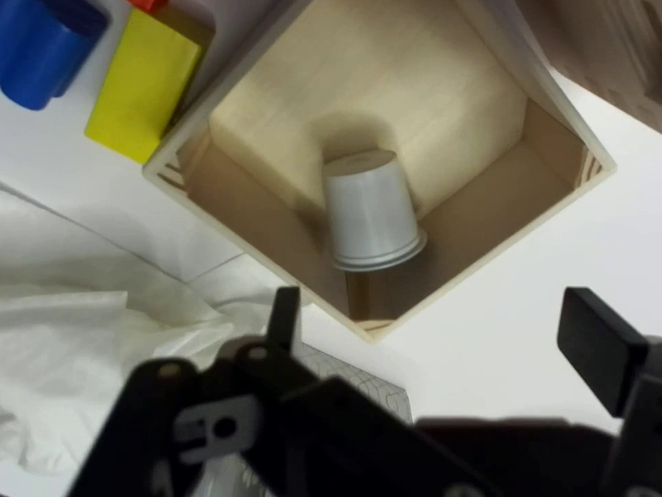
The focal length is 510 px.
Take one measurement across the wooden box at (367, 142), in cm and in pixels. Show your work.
Physical span: about 13.1 cm
Edges: (232, 239), (520, 33)
Span in pixels = sqrt((520 - 232)^2 + (239 - 33)^2) = 354 px
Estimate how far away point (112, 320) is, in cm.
22.8
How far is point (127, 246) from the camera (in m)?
0.271
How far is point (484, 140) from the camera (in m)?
0.251
